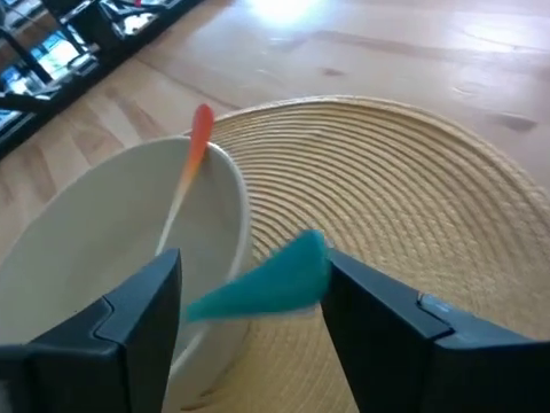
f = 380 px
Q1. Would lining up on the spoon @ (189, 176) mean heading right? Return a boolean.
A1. false

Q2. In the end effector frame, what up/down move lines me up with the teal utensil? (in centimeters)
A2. down: 0.1

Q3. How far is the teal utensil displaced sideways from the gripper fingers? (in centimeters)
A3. right: 0.6

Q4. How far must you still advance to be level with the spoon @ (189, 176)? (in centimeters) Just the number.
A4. 11.3

